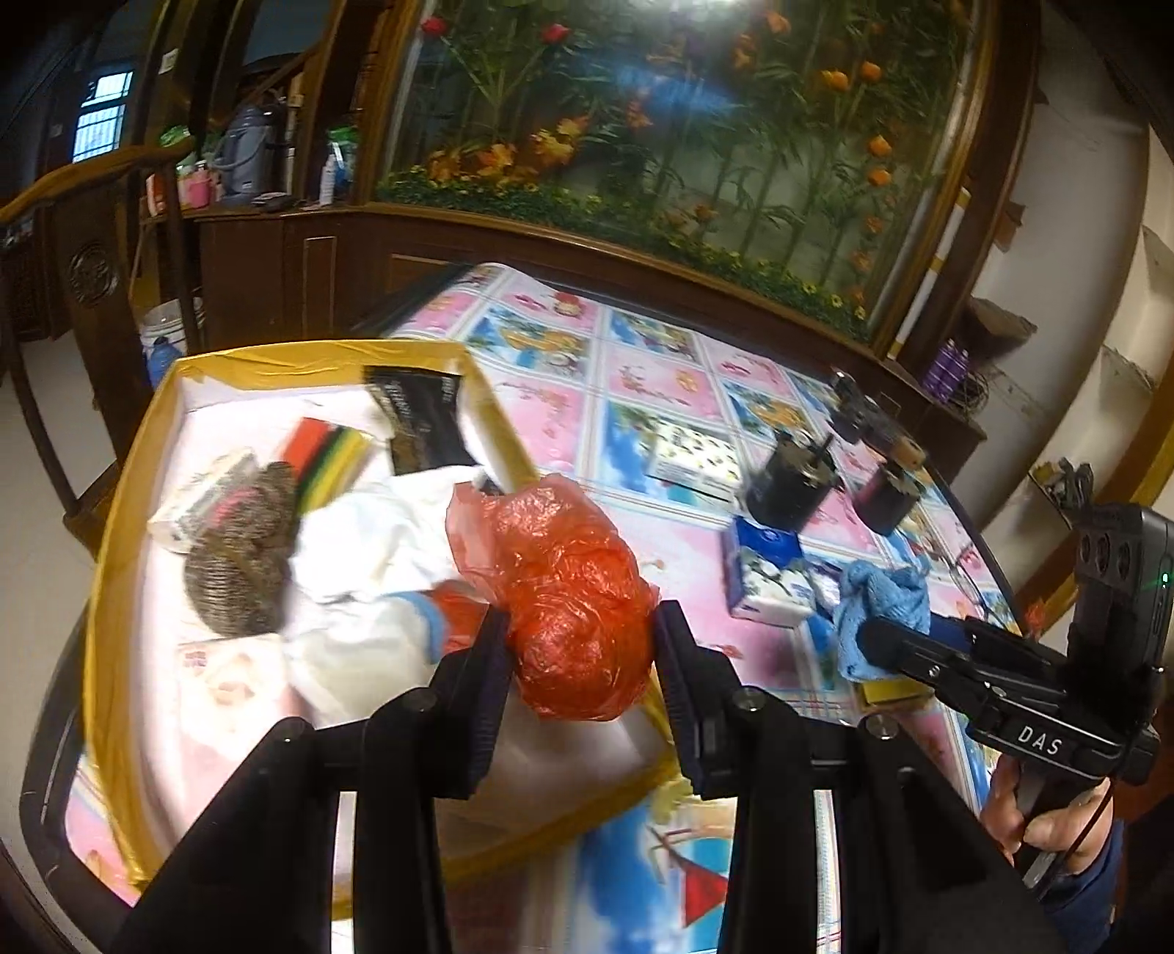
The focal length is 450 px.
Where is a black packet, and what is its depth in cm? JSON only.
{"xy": [419, 423], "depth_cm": 24.8}
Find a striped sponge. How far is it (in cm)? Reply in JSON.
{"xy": [327, 456], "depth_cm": 23.2}
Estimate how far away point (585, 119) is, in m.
0.975
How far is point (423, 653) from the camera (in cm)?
14.8
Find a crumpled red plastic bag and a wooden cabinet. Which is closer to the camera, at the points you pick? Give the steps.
Crumpled red plastic bag: at (569, 595), depth ~ 10.5 cm
Wooden cabinet: at (309, 257), depth ~ 108.7 cm
Depths: 10.5 < 108.7
Closer to the camera: crumpled red plastic bag
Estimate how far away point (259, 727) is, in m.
0.116
